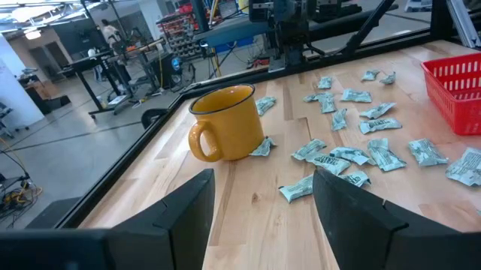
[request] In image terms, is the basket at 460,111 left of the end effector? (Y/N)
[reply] N
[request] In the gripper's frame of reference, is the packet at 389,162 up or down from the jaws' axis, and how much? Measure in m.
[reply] The TCP, moving up or down in the gripper's frame to center on the packet at 389,162, needs to go 0.051 meters down.
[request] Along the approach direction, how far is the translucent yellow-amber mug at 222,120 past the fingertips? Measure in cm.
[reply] About 21.7 centimeters along the axis.
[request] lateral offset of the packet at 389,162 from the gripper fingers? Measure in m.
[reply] 0.137 meters right to line up with the packet at 389,162.
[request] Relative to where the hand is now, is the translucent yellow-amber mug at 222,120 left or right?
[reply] Going by the photo, left.
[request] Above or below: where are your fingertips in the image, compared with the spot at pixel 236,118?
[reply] In the image, the fingertips are below the spot at pixel 236,118.
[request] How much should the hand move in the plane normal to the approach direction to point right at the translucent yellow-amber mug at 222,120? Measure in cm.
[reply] The sideways and vertical offset from the gripper's axis to the translucent yellow-amber mug at 222,120 is 3.7 centimeters left and 3.5 centimeters down.
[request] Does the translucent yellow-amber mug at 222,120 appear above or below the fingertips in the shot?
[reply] The translucent yellow-amber mug at 222,120 appears above the fingertips in the shot.
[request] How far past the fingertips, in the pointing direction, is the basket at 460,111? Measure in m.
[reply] 0.153 meters along the approach axis.
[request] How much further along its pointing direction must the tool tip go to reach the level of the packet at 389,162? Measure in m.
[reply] 0.123 meters more.
